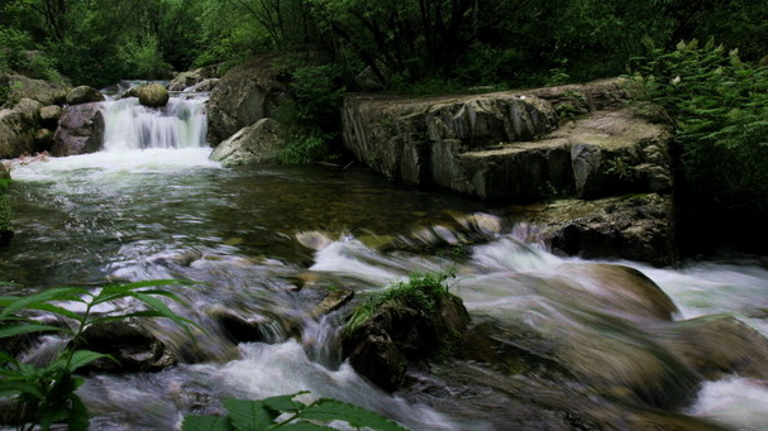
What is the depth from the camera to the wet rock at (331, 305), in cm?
424.4
